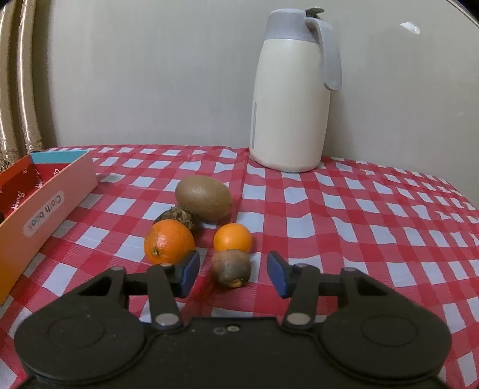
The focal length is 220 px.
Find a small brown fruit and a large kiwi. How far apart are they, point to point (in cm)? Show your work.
Small brown fruit: pixel (231, 268), depth ≈ 15.3 cm
Large kiwi: pixel (204, 202), depth ≈ 21.0 cm
Gap across the image ≈ 5.4 cm
Depth gap = 21.0 − 15.3 = 5.7 cm
Distance = √(gap across the image² + depth gap²) = √(5.4² + 5.7²) = 7.9 cm
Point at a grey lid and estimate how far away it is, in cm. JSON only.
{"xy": [288, 26], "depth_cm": 23.8}
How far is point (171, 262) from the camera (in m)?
0.158
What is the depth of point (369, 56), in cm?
32.3
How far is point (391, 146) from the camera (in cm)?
41.2
